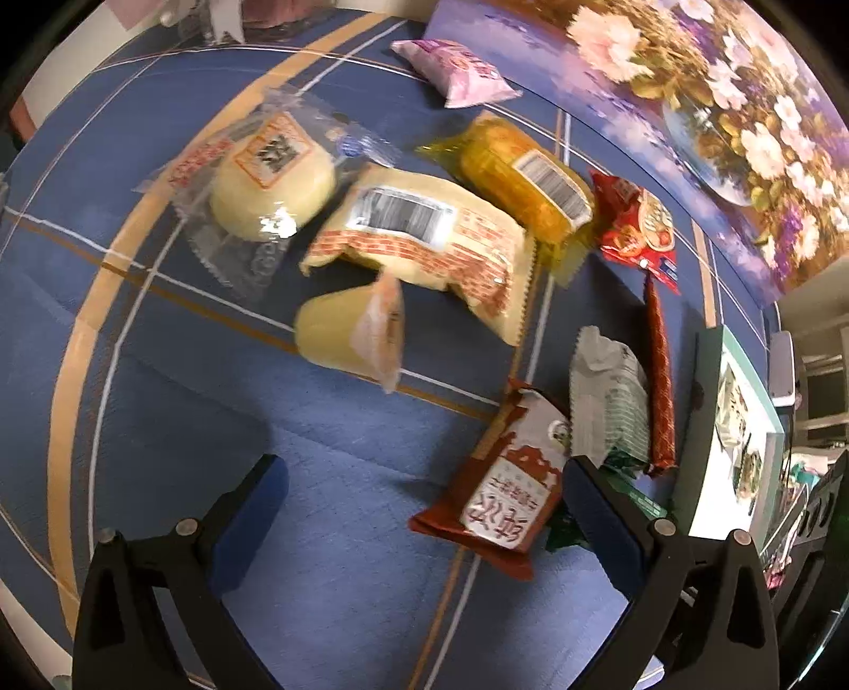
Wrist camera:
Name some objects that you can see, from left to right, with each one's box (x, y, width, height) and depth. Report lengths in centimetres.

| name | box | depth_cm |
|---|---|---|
| beige snack package | [210, 113, 127, 129] | 10.3 |
| beige snack package | [294, 270, 109, 123] | 10.2 |
| beige snack package | [300, 165, 235, 182] | 11.2 |
| red stick package | [409, 382, 159, 198] | 12.2 |
| yellow snack package | [417, 111, 178, 146] | 13.9 |
| red stick package | [591, 171, 88, 123] | 14.9 |
| red stick package | [645, 273, 31, 204] | 13.3 |

